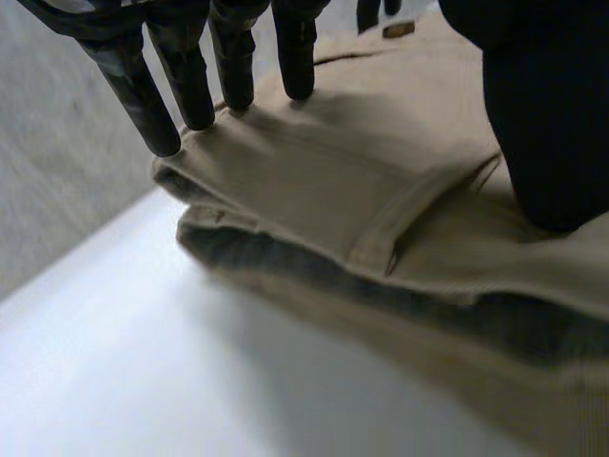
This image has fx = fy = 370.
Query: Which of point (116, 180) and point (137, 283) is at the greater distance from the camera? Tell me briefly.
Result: Point (116, 180).
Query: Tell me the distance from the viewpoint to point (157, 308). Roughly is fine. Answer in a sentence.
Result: It's 25 cm away.
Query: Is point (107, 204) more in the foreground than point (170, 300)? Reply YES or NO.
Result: NO
